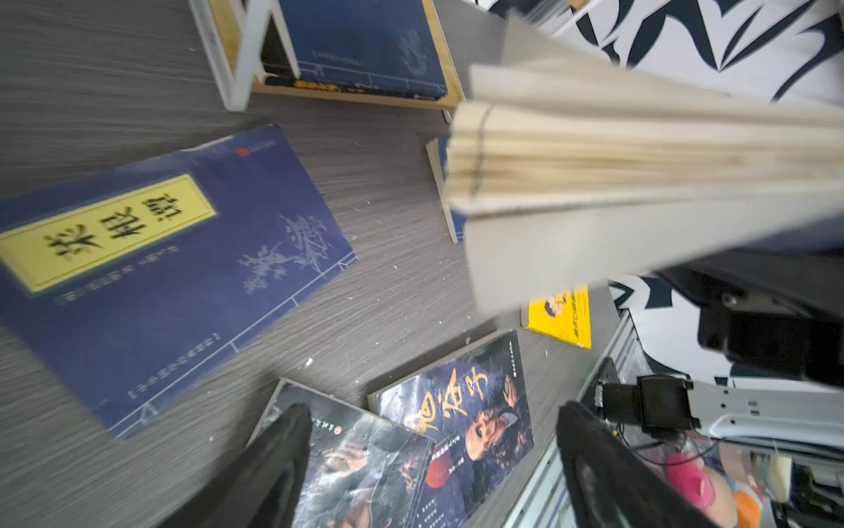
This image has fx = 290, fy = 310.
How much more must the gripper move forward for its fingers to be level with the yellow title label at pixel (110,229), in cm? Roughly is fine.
10
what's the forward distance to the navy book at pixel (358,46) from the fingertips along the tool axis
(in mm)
264
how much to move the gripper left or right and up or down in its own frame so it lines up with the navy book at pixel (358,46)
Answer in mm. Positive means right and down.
[-65, -125]
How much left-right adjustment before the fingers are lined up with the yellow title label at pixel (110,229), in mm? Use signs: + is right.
-191
